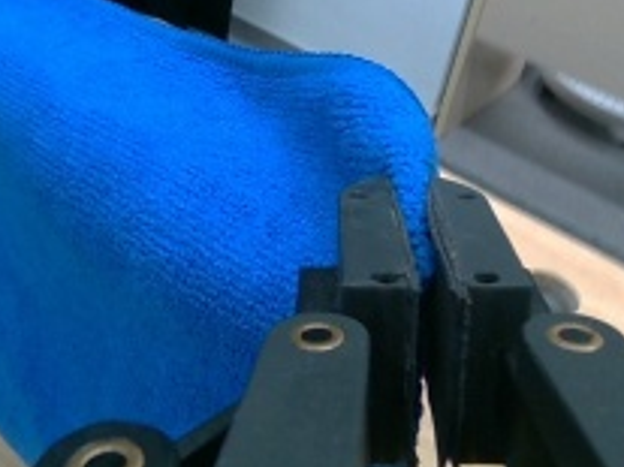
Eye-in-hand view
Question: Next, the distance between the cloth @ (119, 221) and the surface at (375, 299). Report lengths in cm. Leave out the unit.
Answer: 8.2

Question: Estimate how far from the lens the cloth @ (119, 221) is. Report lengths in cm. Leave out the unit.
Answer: 14.2

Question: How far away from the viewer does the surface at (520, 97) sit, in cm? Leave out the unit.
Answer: 206.3

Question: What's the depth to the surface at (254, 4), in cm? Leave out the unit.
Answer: 192.7

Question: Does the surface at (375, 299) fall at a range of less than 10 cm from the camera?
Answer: Yes.

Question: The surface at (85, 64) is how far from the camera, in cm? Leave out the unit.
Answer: 17.8

